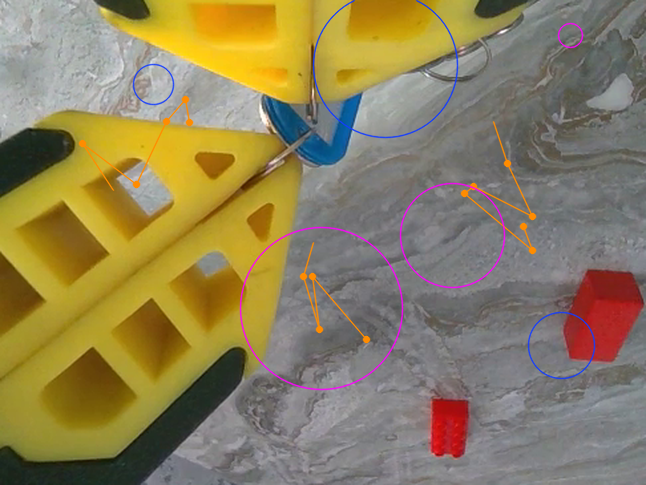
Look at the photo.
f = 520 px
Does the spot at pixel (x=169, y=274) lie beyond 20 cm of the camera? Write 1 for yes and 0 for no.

0

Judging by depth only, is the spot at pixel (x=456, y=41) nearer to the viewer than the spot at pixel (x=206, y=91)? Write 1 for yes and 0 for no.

1

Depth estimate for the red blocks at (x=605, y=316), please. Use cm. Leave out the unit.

32.9

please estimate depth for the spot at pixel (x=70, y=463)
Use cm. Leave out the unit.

7.4

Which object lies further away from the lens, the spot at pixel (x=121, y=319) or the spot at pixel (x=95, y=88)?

spot at pixel (x=95, y=88)

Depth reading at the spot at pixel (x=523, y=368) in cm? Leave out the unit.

41.9

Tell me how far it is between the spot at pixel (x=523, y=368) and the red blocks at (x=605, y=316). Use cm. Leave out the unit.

10.7

